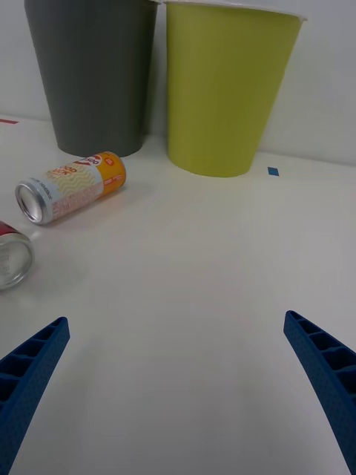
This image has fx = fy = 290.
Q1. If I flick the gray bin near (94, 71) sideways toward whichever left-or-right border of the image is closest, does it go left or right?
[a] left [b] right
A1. a

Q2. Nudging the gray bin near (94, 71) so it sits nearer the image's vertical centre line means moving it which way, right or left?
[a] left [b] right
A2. b

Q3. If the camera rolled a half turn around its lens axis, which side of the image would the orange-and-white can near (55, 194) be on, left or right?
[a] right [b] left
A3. a

